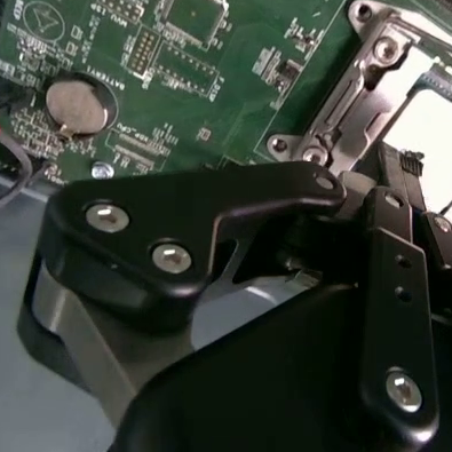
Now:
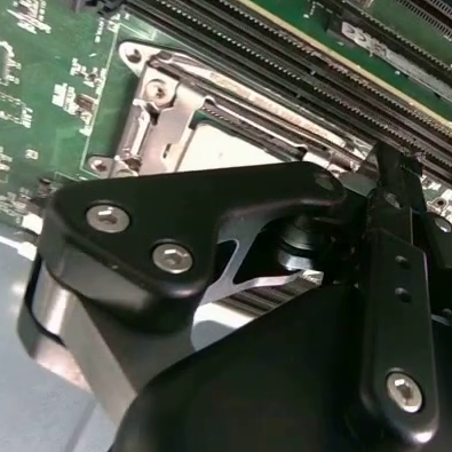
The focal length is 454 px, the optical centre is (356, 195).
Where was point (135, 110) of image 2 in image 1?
[352, 74]
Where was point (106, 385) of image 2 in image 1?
on the gripper
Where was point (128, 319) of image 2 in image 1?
on the gripper
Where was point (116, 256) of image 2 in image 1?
on the gripper
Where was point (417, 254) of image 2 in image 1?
on the gripper
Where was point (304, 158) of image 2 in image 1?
out of view
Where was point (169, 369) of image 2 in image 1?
on the gripper
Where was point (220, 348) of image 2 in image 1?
on the gripper
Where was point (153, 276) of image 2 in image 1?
on the gripper
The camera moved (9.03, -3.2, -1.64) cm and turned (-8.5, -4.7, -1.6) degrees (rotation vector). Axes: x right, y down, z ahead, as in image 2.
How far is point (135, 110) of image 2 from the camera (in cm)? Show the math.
Match in image 1: (352, 74)
Lens distortion: small
Corrected for the turn = (352, 74) rotated by (8.5, 4.7, 1.6) degrees = (395, -2)
Disparity in x = 395 − 135 = 260 px
Pixels from centre = 395 − 356 = 39 px
Depth = (focal length × move right − pixels from centre × move ahead) / disparity = (454 × 9.03 − 39 × (-1.64)) / 260 = (4099.62 − (-63.96)) / 260 = 4163.58 / 260 = 16.0 cm
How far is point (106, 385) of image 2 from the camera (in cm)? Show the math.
Match in image 1: it moves with the camera, so can't triangulate
Depth ≈ 6.6 cm
